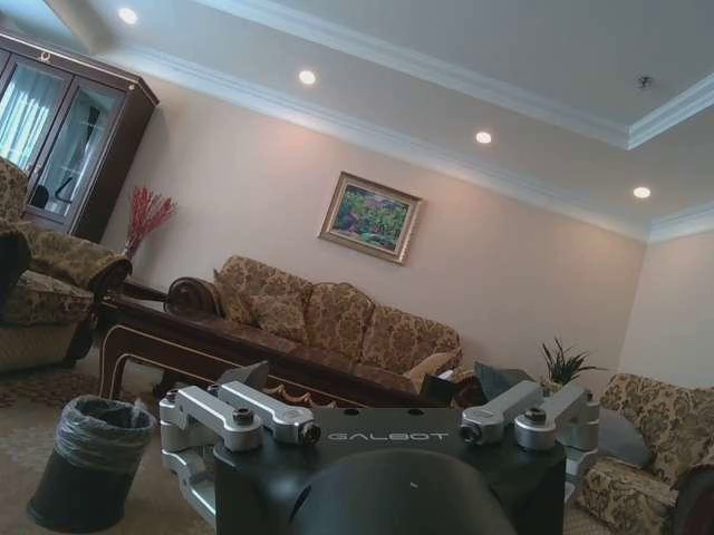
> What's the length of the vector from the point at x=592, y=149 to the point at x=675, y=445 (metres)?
2.163 m
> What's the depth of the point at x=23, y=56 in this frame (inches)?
Depth: 138.0 in.
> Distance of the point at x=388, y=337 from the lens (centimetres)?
Estimated at 353.9 cm.
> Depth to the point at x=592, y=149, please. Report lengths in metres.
Estimated at 3.323 m.
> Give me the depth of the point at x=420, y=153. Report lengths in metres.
Somewhere near 4.090 m.
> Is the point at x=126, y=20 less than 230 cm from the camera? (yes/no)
No
